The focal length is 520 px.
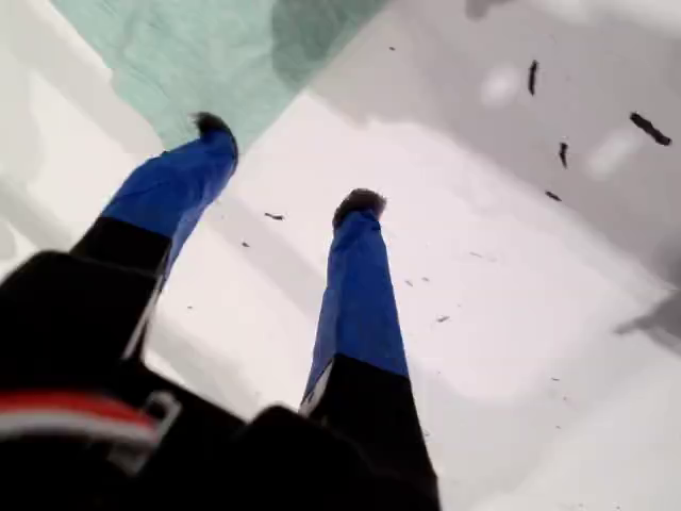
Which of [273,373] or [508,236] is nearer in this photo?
[508,236]

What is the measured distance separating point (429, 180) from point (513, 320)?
84 millimetres

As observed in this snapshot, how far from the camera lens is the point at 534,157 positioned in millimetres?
207

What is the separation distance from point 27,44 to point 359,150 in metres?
0.204

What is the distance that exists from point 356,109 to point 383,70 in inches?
0.84

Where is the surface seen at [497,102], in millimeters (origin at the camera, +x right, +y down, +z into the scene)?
(61, -58, 200)

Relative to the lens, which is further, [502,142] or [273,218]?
[273,218]

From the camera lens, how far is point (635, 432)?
26.4 cm

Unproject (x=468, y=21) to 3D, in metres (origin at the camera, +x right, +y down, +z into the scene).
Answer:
(0.047, -0.084, 0.188)

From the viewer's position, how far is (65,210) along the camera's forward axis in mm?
374

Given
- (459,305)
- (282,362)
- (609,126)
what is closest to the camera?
(609,126)

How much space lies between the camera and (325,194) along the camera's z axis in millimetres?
262

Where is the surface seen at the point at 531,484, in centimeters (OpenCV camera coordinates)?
(12.0, 14.2, 32.6)

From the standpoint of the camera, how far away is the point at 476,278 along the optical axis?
9.93 inches

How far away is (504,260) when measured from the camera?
24.0 centimetres

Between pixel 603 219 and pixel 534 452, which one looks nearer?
pixel 603 219

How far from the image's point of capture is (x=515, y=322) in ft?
0.845

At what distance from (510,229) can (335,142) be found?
0.088 meters

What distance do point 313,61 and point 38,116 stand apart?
20.5 cm

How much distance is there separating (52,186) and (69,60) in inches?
4.33

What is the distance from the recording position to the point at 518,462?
0.319m

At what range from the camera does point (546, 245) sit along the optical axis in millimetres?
227

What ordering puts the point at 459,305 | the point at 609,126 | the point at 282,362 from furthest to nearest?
the point at 282,362 → the point at 459,305 → the point at 609,126
